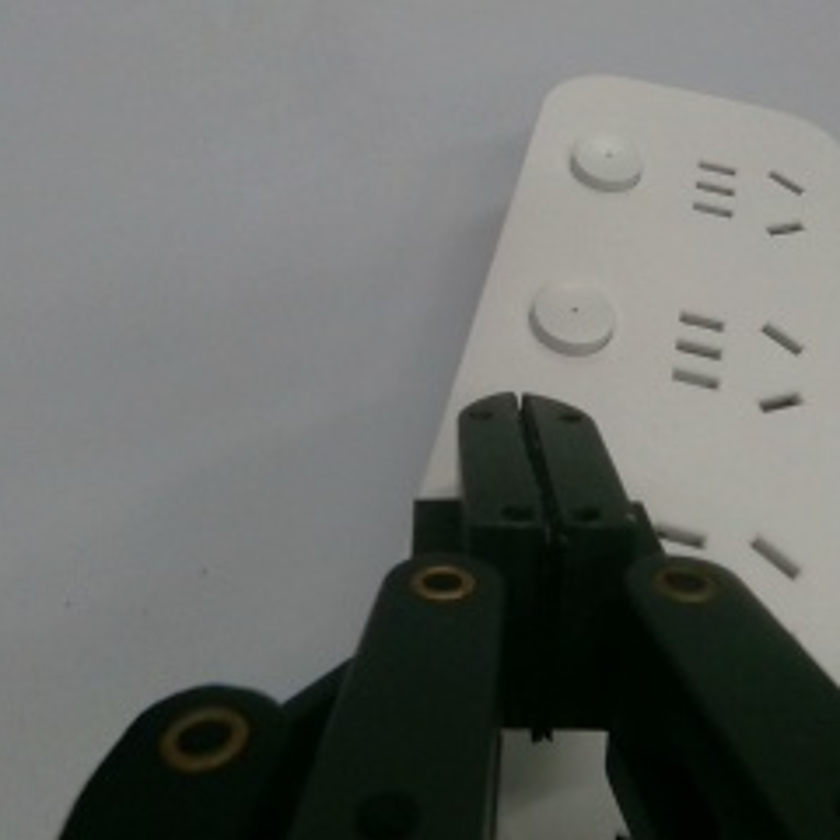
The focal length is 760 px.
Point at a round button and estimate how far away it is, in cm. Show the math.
Location: (572, 316)
Edges: (530, 320), (614, 320)
Span in the image = 614 - 530 = 84 px
True span ~ 1.5 cm
Distance from the camera = focal length * true span / span in the image = 760 * 1.5 / 84 = 13.6 cm
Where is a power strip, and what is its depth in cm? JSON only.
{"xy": [670, 302], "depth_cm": 13.5}
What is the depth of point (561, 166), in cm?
15.2
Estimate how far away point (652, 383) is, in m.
0.126
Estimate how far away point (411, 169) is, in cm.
19.4
